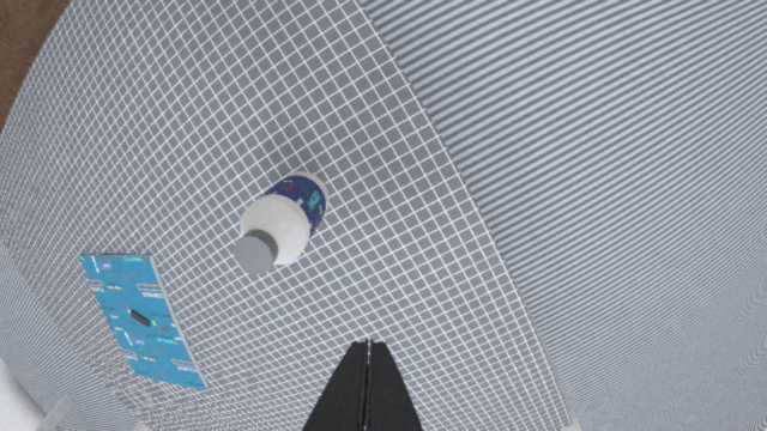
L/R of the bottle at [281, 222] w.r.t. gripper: left
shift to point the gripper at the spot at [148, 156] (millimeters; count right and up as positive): [-275, +39]
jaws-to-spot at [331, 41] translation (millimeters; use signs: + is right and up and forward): [-46, +142, +234]
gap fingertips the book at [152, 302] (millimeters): 438
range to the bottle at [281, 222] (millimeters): 251
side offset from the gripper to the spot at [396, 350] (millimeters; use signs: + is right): +18
